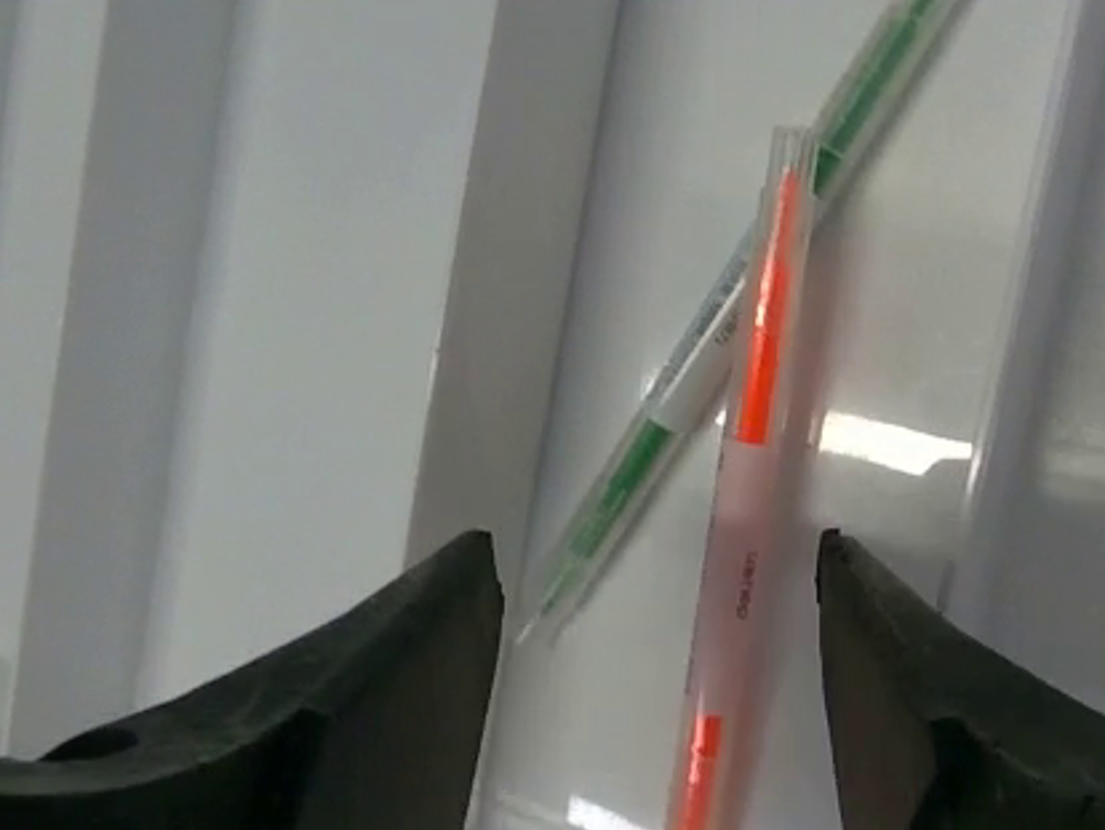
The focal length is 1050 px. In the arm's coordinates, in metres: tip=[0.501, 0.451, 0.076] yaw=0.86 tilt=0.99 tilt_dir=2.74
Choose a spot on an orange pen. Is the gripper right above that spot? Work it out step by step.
Orange pen: pixel (735, 599)
Going straight down, the gripper lands at: (759, 544)
Offset right in the picture ~ -0.004 m
Offset up in the picture ~ -0.010 m
Picture right, in the arm's axes = (cos(yaw), sin(yaw)) = (cos(0.86), sin(0.86)) = (0.652, 0.758)
Picture up, in the arm's axes = (-sin(yaw), cos(yaw)) = (-0.758, 0.652)
Move = offset right * picture right + offset up * picture up = -0.004 * (0.652, 0.758) + (-0.010) * (-0.758, 0.652) = (0.005, -0.010) m
New position = tip + move = (0.501, 0.451) + (0.005, -0.010) = (0.506, 0.441) m
Length of the move = sqrt(0.005**2 + (-0.010)**2) = 0.011 m
Lined up (within 0.02 m)? 0.011 < 0.02, so yes
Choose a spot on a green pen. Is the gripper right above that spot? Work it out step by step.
Green pen: pixel (882, 70)
Going straight down, the gripper lands at: (759, 544)
Offset right in the picture ~ 0.024 m
Offset up in the picture ~ 0.079 m
Picture right, in the arm's axes = (cos(yaw), sin(yaw)) = (cos(0.86), sin(0.86)) = (0.652, 0.758)
Picture up, in the arm's axes = (-sin(yaw), cos(yaw)) = (-0.758, 0.652)
Move = offset right * picture right + offset up * picture up = 0.024 * (0.652, 0.758) + 0.079 * (-0.758, 0.652) = (-0.044, 0.070) m
New position = tip + move = (0.501, 0.451) + (-0.044, 0.070) = (0.457, 0.521) m
Length of the move = sqrt((-0.044)**2 + 0.070**2) = 0.083 m
Lined up (within 0.02 m)? 0.083 >= 0.02, so no
